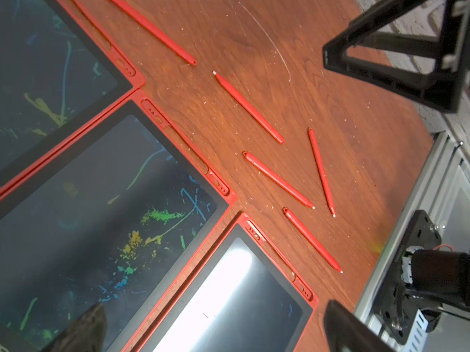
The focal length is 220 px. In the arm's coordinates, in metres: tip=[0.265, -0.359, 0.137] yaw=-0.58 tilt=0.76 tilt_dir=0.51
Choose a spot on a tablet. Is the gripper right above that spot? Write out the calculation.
Tablet: at (95, 232)
Spot straight below the gripper: (166, 266)
Gap right in the picture ≈ -0.058 m
Gap up in the picture ≈ 0.029 m
Picture right, in the arm's axes = (cos(yaw), sin(yaw)) = (cos(-0.58), sin(-0.58)) = (0.836, -0.548)
Picture up, in the arm's axes = (-sin(yaw), cos(yaw)) = (0.548, 0.836)
Move = gap right · picture right + gap up · picture up = -0.058 · (0.836, -0.548) + 0.029 · (0.548, 0.836) = (-0.033, 0.056) m
New position = tip + move = (0.265, -0.359) + (-0.033, 0.056) = (0.232, -0.303) m
Distance to move = √((-0.033)² + 0.056²) = 0.065 m
Lined up (within 0.02 m)? 0.065 ≥ 0.02, so no
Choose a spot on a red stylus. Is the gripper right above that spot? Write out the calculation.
Red stylus: at (223, 81)
Spot straight below the gripper: (166, 266)
Gap right in the picture ≈ 0.057 m
Gap up in the picture ≈ 0.185 m
Picture right, in the arm's axes = (cos(yaw), sin(yaw)) = (cos(-0.58), sin(-0.58)) = (0.836, -0.548)
Picture up, in the arm's axes = (-sin(yaw), cos(yaw)) = (0.548, 0.836)
Move = gap right · picture right + gap up · picture up = 0.057 · (0.836, -0.548) + 0.185 · (0.548, 0.836) = (0.149, 0.123) m
New position = tip + move = (0.265, -0.359) + (0.149, 0.123) = (0.414, -0.236) m
Distance to move = √(0.149² + 0.123²) = 0.193 m
Lined up (within 0.02 m)? 0.193 ≥ 0.02, so no
